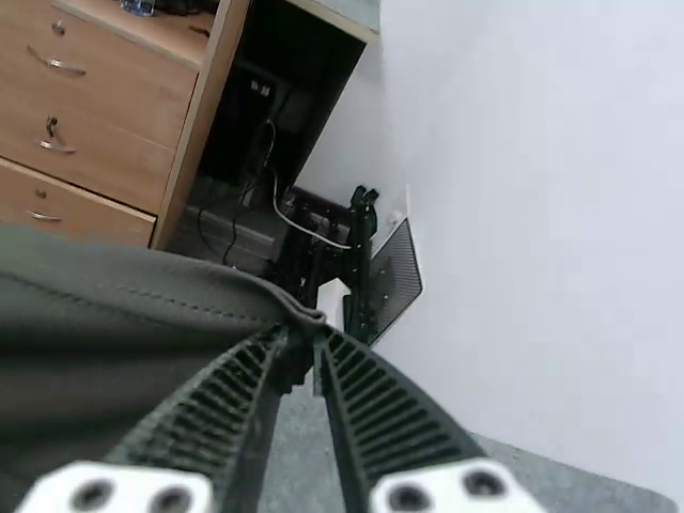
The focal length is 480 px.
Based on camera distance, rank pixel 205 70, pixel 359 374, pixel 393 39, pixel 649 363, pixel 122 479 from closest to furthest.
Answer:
pixel 122 479 → pixel 359 374 → pixel 649 363 → pixel 205 70 → pixel 393 39

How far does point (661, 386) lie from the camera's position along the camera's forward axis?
48.1cm

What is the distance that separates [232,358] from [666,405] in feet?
1.707

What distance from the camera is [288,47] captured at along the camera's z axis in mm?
1119

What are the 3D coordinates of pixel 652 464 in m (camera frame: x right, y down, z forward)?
(0.309, 0.208, 0.471)

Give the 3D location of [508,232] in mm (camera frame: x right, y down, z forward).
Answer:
(255, -27, 721)

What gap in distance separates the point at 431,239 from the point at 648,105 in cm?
41.8

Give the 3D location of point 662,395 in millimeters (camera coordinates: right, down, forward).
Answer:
(321, 143, 478)

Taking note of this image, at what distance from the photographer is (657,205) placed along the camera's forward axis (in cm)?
51.6

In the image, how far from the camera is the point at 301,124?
4.074 feet

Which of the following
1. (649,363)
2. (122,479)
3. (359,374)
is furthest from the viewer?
(649,363)

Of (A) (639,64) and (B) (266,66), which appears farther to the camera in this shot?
(B) (266,66)

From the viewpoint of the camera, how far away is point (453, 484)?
75 millimetres

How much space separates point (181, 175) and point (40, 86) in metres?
0.278

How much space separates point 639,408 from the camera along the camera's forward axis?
491mm

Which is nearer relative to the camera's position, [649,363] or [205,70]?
[649,363]

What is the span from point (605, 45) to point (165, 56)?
646 mm

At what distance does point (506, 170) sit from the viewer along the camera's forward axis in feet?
2.472

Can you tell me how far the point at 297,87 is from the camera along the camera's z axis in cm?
117.7

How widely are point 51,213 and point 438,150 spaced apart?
30.81 inches

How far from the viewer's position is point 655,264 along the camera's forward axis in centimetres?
50.6

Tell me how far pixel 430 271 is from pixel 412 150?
29.8 centimetres

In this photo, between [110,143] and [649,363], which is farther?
[110,143]
